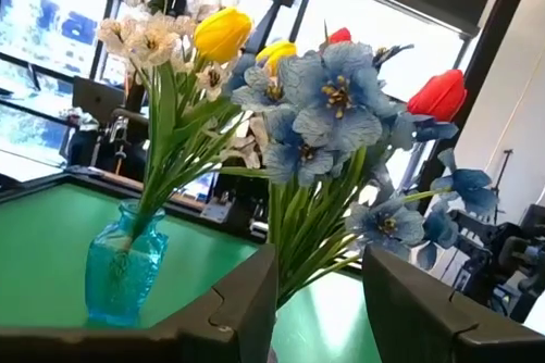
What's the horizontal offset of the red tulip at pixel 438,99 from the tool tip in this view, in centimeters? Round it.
Should be 9 cm right.
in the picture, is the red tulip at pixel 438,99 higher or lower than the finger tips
In the picture, the red tulip at pixel 438,99 appears higher than the finger tips.
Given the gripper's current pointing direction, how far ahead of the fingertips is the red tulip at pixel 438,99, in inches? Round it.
5 in.
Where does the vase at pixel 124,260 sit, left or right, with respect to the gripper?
It's left for the vase at pixel 124,260.
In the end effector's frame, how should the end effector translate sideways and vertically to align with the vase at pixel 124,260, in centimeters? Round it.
Shift 16 cm left and 12 cm down.
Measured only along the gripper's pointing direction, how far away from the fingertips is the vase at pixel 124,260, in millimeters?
About 201 mm along the axis.
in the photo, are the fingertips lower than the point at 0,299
No.
